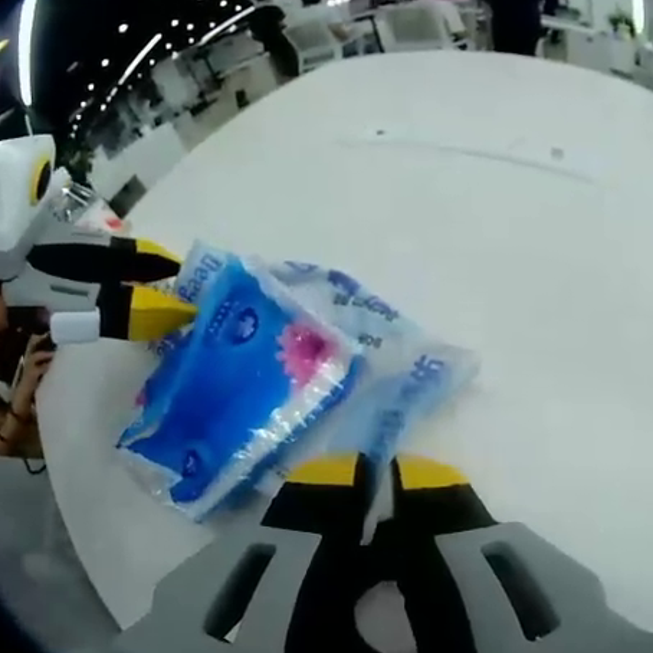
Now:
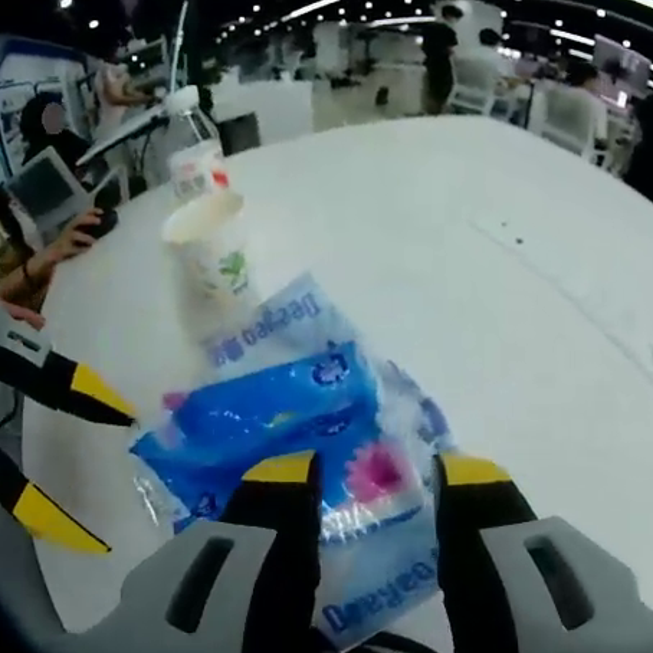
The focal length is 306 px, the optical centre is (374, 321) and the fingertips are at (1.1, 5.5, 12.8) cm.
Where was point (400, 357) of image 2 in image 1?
[304, 258]
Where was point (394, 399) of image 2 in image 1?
[301, 289]
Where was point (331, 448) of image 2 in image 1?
[256, 348]
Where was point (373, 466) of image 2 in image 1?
[299, 345]
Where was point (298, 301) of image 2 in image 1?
[200, 266]
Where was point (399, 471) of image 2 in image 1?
[324, 337]
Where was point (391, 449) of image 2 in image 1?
[309, 322]
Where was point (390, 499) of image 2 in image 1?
[329, 365]
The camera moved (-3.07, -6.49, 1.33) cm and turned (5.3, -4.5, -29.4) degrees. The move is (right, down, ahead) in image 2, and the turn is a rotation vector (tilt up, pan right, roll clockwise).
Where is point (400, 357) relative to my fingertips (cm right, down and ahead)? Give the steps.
Match in image 1: (304, 258)
Lens distortion: small
Corrected for the turn = (304, 258) rotated by (-5.3, 4.5, 29.4) degrees = (361, 267)
Shift in y = 267 - 357 = -90 px
Pixels from centre = 267 - 321 = -54 px
Depth = (focal length * move down - pixels from centre * move ahead) / shift = (306 * (-6.49) - (-54) * 1.33) / (-90) = (-1985.94 - (-71.82)) / (-90) = -1914.12 / (-90) = 21.3 cm
Right of the camera = (x - centre x) * depth / focal length = (400 - 374) * 21.3 / 306 = 1.8 cm
Down from the camera = (y - centre y) * depth / focal length = (357 - 321) * 21.3 / 306 = 2.5 cm
From the fingertips = (right, down, depth) - fingertips = (1.8, 2.5, 21.3) - (1.1, 5.5, 12.8) = (0.7, -3.0, 8.5) cm
Would closing now pinch that exact spot? no
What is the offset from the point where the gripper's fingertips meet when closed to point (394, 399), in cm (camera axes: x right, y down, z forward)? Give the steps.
Match in image 1: (301, 289)
Lens distortion: small
Corrected for the turn = (301, 289) rotated by (-5.3, 4.5, 29.4) degrees = (343, 291)
Shift in y = 291 - 399 = -108 px
Pixels from centre = 291 - 321 = -30 px
Depth = (focal length * move down - pixels from centre * move ahead) / shift = (306 * (-6.49) - (-30) * 1.33) / (-108) = (-1985.94 - (-39.9)) / (-108) = -1946.04 / (-108) = 18.0 cm
Right of the camera = (x - centre x) * depth / focal length = (394 - 374) * 18.0 / 306 = 1.2 cm
Down from the camera = (y - centre y) * depth / focal length = (399 - 321) * 18.0 / 306 = 4.6 cm
From the fingertips = (right, down, depth) - fingertips = (1.2, 4.6, 18.0) - (1.1, 5.5, 12.8) = (0.1, -0.9, 5.2) cm
Would closing now pinch that exact spot? no
